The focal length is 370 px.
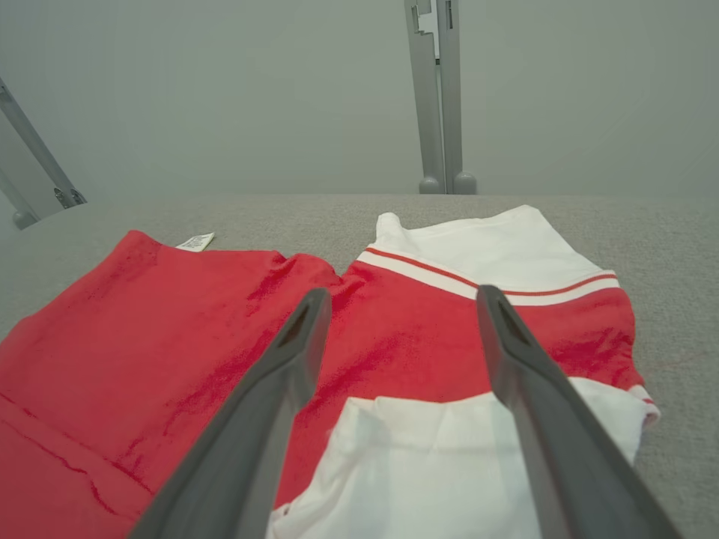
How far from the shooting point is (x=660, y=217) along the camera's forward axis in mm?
269

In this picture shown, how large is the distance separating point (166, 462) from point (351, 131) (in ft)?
1.962

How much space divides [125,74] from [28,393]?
0.736 metres

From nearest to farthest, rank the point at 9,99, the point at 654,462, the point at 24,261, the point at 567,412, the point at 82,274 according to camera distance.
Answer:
the point at 567,412 → the point at 654,462 → the point at 82,274 → the point at 24,261 → the point at 9,99

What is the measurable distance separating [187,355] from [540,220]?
0.260 metres

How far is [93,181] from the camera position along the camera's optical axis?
3.269 ft

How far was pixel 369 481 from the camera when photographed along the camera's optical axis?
131mm

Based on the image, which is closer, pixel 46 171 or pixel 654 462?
pixel 654 462

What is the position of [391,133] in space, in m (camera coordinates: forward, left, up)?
(0.645, -0.058, 0.239)

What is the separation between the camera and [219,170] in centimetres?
83.0

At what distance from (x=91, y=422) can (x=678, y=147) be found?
2.417 feet

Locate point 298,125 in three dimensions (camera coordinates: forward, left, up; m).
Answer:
(0.694, 0.110, 0.268)

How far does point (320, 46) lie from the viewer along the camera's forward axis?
1.933 feet

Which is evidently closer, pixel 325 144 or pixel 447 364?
pixel 447 364

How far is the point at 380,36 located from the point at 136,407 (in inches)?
22.41

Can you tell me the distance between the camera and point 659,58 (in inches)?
17.66

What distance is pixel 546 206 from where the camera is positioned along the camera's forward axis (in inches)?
12.32

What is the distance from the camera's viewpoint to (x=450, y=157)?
2.109 ft

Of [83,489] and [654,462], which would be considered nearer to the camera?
[654,462]

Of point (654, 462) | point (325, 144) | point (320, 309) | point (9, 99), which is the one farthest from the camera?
point (9, 99)

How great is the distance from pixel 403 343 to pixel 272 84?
2.009 ft

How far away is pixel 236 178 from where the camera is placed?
82.7cm

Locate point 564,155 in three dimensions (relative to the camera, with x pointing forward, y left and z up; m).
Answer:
(0.571, -0.334, 0.186)
